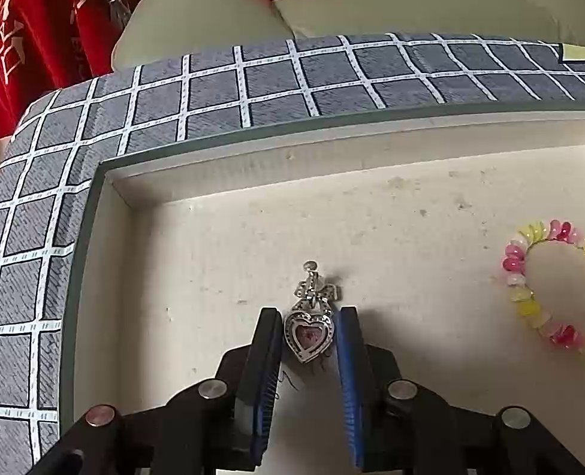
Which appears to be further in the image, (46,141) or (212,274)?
(46,141)

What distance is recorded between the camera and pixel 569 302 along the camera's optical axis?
12.4cm

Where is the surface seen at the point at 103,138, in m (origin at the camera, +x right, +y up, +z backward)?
(-0.125, 0.064, -0.214)

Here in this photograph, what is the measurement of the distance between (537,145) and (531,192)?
36 millimetres

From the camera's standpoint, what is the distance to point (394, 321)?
0.131 m

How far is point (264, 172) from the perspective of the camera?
0.540ft

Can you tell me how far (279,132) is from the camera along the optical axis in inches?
5.93

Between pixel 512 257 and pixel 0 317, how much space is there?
0.246 m

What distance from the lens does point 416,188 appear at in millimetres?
163

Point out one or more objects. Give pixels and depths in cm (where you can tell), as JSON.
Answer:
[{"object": "silver heart pendant", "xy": [308, 337], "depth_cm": 12.7}, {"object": "bracelet", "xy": [567, 337]}, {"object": "cream-lined tray", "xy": [366, 198], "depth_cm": 16.3}, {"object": "green armchair", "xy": [366, 12], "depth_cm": 47.1}]

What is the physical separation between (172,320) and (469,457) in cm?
11.5

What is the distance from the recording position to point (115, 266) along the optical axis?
14.6 cm

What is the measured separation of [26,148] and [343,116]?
8.83 inches

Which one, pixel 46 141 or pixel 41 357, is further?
pixel 46 141

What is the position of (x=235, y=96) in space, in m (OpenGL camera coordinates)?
(-0.037, 0.090, -0.223)

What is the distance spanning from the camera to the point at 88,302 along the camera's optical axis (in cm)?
12.2

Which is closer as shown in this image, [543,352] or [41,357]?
[543,352]

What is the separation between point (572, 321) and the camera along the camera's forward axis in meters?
0.119
